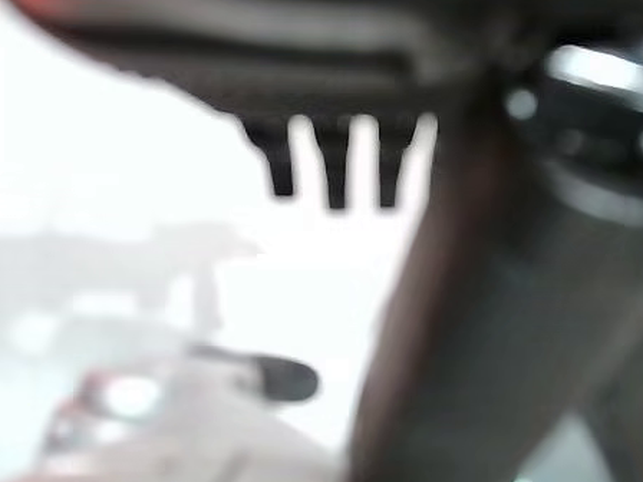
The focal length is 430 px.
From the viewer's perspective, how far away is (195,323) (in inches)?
21.84

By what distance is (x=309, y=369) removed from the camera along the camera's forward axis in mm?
547

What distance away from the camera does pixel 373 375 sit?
9.2 cm

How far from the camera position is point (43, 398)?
529 millimetres

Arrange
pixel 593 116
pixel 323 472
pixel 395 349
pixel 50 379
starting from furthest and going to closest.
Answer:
pixel 50 379, pixel 323 472, pixel 395 349, pixel 593 116

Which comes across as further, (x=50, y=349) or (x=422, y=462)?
(x=50, y=349)

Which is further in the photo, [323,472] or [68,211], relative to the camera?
[68,211]

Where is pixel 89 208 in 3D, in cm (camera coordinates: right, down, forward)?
(-28.3, -3.9, 57.2)

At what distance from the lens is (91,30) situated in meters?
0.054

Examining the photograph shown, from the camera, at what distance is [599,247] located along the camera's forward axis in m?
0.050

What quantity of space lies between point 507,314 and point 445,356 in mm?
15

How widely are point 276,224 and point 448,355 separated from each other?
1.685ft

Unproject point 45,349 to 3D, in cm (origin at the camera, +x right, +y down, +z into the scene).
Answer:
(-31.6, 12.6, 53.8)

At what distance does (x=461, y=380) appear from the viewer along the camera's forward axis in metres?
0.071

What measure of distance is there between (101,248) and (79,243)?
25mm

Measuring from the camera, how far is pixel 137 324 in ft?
1.802

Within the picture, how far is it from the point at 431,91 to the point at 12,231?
2.068 ft

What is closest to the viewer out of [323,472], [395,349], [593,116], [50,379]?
[593,116]

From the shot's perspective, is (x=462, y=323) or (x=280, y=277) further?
(x=280, y=277)

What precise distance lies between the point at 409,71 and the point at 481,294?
0.032m

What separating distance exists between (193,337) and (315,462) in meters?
0.432

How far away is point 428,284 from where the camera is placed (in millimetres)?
69

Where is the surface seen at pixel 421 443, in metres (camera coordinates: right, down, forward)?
(0.020, 0.040, 0.084)
